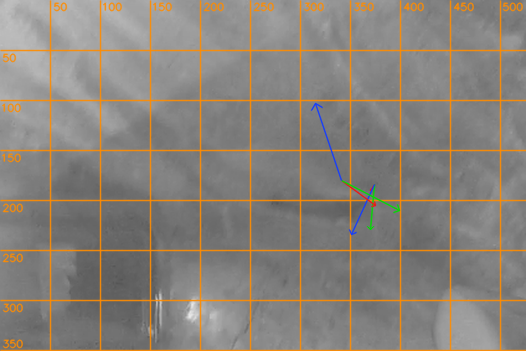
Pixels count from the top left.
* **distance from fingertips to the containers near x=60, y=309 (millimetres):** 28
